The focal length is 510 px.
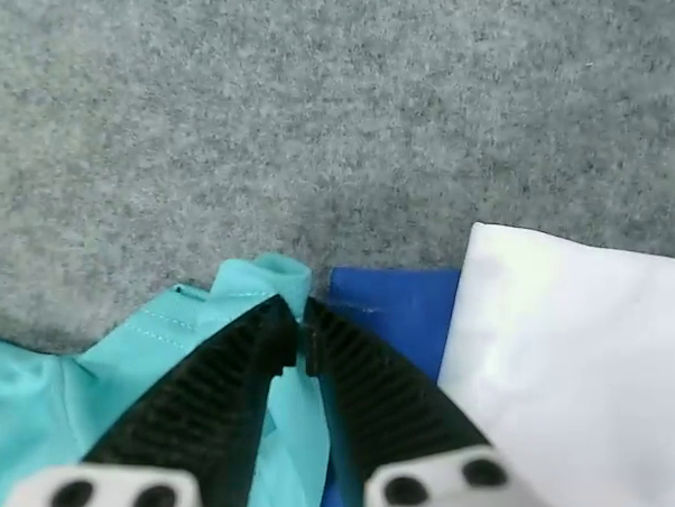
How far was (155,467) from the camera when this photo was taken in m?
0.080

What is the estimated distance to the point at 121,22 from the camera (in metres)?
0.167

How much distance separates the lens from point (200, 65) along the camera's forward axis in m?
0.170

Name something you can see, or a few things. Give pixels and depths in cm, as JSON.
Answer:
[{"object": "folded white shirt", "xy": [571, 362], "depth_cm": 15.5}, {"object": "folded blue shirt", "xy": [391, 310], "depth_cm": 16.8}]

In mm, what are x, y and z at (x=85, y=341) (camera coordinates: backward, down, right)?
(-175, 30, -86)

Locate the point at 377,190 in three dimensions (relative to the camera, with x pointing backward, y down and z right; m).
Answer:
(-0.176, -0.022, 0.014)

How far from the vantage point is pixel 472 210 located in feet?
0.585

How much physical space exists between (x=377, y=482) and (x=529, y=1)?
6.53 inches

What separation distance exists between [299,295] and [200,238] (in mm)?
51

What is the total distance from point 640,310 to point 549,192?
49mm

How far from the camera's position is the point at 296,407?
0.482ft

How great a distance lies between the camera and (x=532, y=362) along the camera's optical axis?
154 millimetres

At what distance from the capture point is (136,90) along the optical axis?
16.9 centimetres

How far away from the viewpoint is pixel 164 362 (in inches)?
6.10

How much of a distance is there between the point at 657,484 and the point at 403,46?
0.161 m
